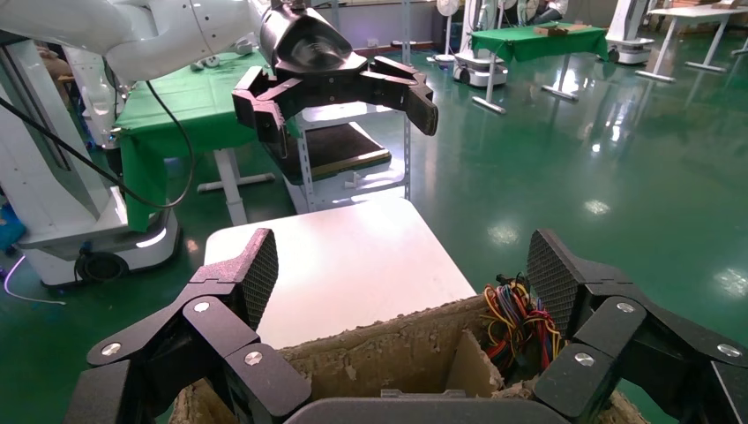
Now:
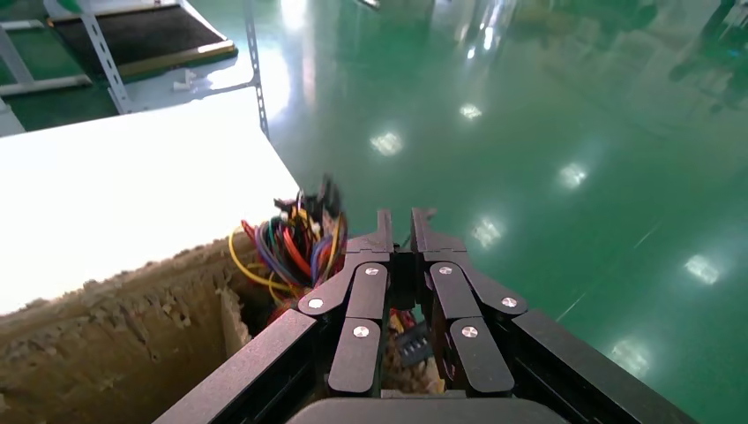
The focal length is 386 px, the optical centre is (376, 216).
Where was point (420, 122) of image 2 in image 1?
[546, 216]
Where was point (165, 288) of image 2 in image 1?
[434, 324]
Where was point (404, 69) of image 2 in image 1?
[528, 166]
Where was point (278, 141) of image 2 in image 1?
hidden
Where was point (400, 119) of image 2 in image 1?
[522, 213]
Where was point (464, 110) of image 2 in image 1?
[589, 205]
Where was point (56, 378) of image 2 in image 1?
[372, 369]
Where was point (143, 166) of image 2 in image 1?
[345, 247]
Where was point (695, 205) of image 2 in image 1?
out of view
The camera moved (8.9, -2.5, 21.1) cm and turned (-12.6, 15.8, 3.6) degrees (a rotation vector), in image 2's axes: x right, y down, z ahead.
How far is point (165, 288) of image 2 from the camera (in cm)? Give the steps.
Match in image 1: (434, 324)
Lens distortion: small
Without the rotation = (434, 324) rotated by (12.6, -15.8, -3.6) degrees = (330, 235)
Parallax in x = 330 − 165 = 165 px
Pixels from centre = 330 − 376 = -46 px
Depth = (focal length × move right − pixels from centre × move ahead) ÷ parallax = (386 × 8.9 − (-46) × 21.1) ÷ 165 = (3435.4 − (-970.6)) ÷ 165 = 4406 ÷ 165 = 26.7 cm
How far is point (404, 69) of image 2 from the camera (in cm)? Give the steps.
Match in image 1: (528, 166)
Lens distortion: small
Without the rotation = (528, 166) rotated by (12.6, -15.8, -3.6) degrees = (413, 75)
Parallax in x = 413 − 404 = 9 px, too small to triangulate
Depth ≈ 257.2 cm
